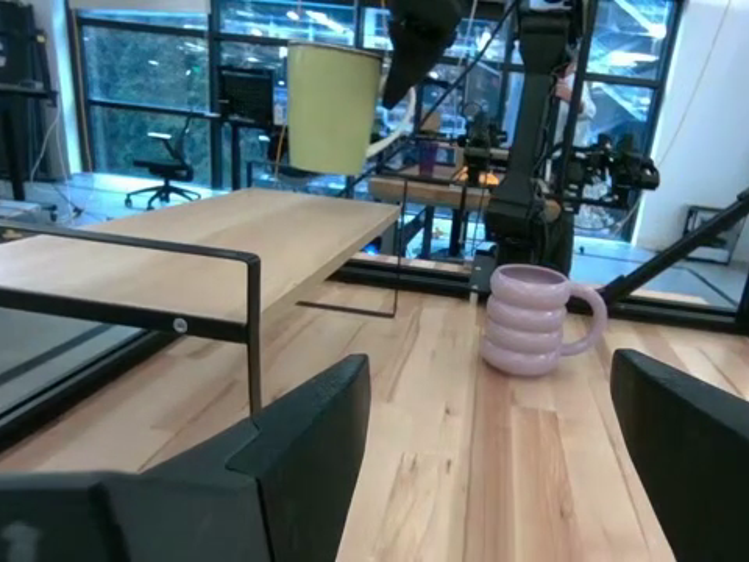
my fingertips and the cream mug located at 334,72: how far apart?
approximately 43.5 cm
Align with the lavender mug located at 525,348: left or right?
right
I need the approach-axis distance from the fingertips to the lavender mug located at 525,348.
approximately 38.4 cm
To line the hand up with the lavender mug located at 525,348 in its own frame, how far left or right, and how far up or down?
7.6 cm right and 18.9 cm down
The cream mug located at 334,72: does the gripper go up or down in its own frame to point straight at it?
up
